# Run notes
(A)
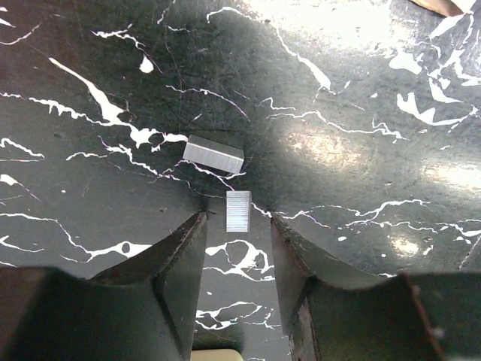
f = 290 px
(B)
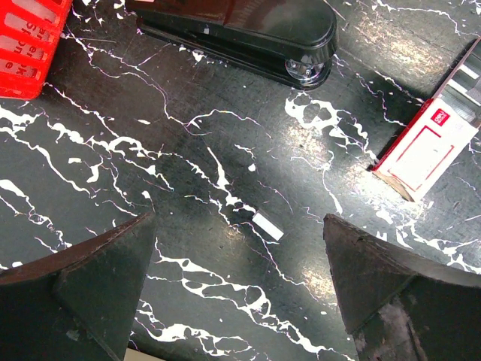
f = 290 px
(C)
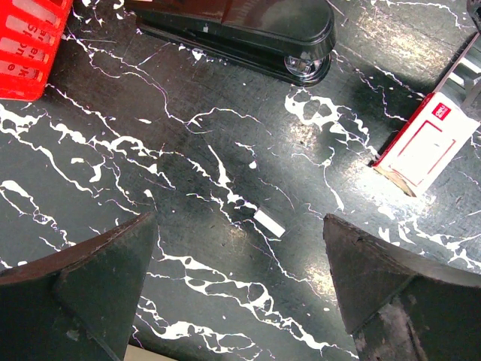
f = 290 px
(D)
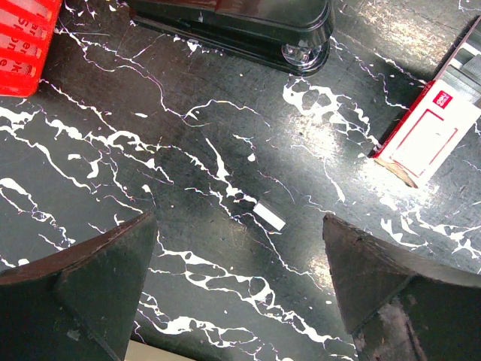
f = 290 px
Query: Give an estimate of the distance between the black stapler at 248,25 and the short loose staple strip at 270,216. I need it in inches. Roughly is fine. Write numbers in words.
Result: Five inches.
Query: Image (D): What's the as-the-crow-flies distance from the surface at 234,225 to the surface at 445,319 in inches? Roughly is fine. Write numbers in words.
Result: Seven inches.
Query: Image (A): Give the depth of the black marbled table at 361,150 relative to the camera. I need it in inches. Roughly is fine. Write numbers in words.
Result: Six inches.
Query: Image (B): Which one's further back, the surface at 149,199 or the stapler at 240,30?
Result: The surface at 149,199.
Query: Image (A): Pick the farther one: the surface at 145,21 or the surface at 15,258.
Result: The surface at 15,258.
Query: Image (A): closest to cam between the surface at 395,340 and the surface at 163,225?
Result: The surface at 395,340.
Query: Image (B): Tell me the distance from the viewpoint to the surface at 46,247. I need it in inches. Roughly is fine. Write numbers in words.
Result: Ten inches.
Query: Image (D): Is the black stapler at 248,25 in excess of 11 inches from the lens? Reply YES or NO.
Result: NO.
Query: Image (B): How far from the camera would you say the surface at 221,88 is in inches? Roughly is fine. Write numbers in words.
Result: Nine inches.
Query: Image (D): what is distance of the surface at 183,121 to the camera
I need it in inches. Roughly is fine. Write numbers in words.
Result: Nine inches.
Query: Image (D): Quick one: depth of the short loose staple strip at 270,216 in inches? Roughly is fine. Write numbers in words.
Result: Nine inches.
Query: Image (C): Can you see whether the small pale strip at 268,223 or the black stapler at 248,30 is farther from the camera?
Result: The small pale strip.
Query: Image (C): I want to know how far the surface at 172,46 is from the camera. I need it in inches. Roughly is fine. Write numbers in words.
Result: Nine inches.
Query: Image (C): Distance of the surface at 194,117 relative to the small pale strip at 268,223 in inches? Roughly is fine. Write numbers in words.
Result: Four inches.
